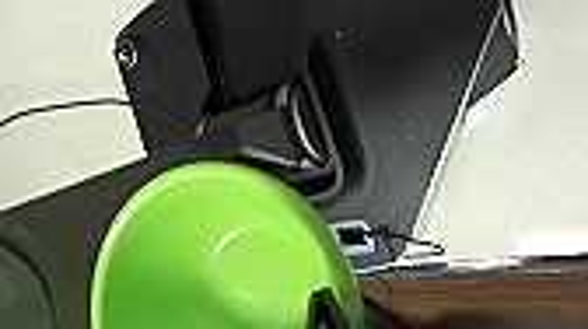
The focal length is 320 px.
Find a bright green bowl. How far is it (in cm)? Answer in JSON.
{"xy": [222, 253], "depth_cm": 19.1}
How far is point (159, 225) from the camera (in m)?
0.176
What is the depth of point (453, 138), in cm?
38.5
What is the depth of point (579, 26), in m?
0.544
